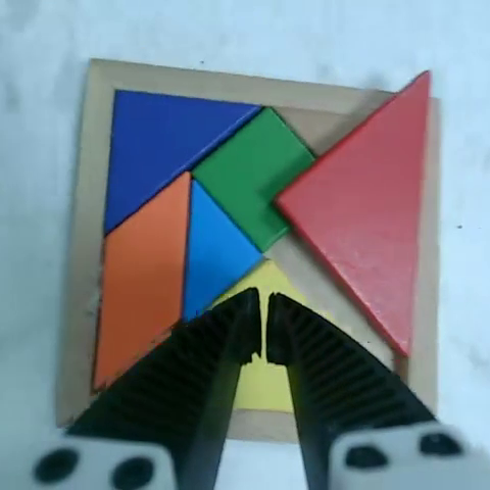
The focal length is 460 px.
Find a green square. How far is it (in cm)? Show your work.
Pixel: (259, 160)
Edges: (227, 212), (303, 144)
Apparent size = √((303 - 227)² + (212 - 144)²) = 102 px
True size ≈ 3.6 cm
Depth = focal length × true size / apparent size = 460 × 3.6 / 102 = 16.2 cm
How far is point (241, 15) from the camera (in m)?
0.166
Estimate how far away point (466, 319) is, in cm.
16.3
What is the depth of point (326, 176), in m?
0.158
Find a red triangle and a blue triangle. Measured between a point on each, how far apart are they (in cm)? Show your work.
Red triangle: at (352, 206), depth ≈ 16.0 cm
Blue triangle: at (221, 254), depth ≈ 15.5 cm
Offset in the image plane ≈ 4.8 cm
Depth offset = 16.0 - 15.5 = 0.5 cm
Straight-line distance = √(offset in the image plane² + depth offset²) = √(4.8² + 0.5²) = 4.8 cm
